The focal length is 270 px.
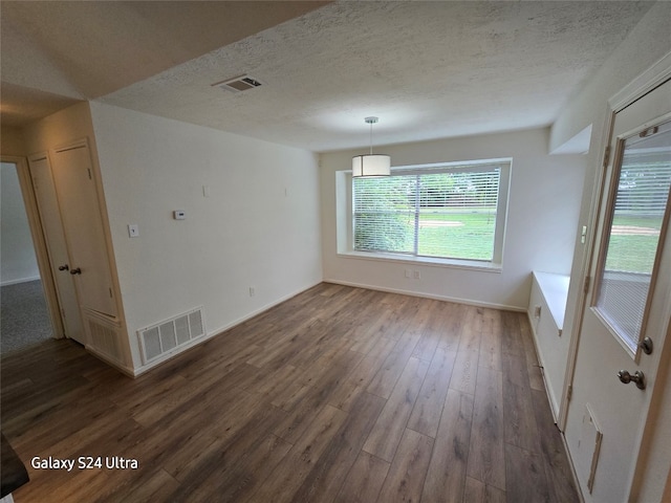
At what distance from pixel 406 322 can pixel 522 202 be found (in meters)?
2.16

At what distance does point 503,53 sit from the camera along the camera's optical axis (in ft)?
5.16

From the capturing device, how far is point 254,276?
3.82m

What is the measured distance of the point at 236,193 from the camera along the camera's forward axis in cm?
344

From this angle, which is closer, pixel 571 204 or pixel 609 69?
pixel 609 69

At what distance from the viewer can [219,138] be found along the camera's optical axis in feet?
10.4

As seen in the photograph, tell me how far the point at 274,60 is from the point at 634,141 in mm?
1872

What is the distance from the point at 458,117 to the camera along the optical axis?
283cm

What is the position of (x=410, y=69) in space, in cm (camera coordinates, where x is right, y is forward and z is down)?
(48, 175, -117)

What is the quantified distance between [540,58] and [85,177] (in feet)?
11.6

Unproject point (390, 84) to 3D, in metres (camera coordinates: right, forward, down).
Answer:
(0.40, 1.98, -1.21)

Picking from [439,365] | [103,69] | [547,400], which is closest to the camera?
[103,69]

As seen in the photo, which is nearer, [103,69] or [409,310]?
[103,69]

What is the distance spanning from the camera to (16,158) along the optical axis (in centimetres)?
282

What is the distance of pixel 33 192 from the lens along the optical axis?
9.73 feet

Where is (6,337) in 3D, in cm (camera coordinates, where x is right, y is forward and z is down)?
(-392, 327, 103)

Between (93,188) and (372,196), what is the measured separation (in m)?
3.80

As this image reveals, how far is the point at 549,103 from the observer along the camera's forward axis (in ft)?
7.91

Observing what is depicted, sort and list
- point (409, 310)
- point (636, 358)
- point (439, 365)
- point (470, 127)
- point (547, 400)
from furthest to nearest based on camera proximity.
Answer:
point (409, 310), point (470, 127), point (439, 365), point (547, 400), point (636, 358)

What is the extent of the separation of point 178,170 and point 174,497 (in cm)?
265

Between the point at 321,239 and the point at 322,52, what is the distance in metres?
3.80

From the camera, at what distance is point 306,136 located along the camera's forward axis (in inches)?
141
